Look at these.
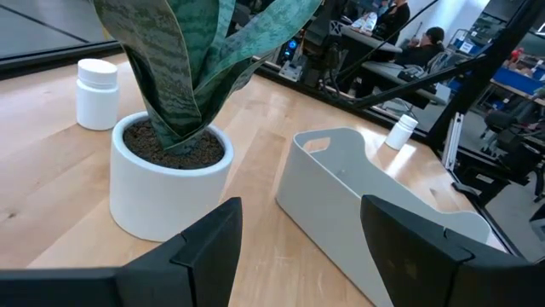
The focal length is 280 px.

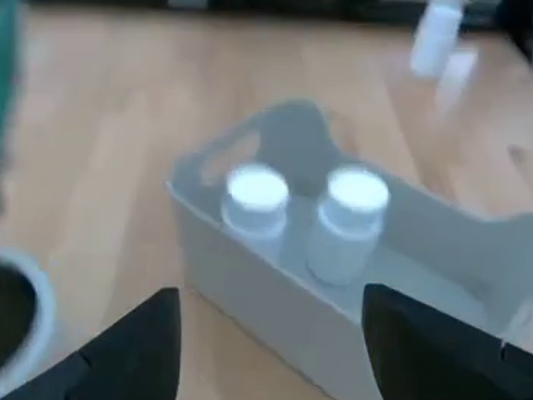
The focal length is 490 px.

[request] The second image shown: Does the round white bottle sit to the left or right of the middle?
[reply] right
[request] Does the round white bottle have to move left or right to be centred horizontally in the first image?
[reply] right
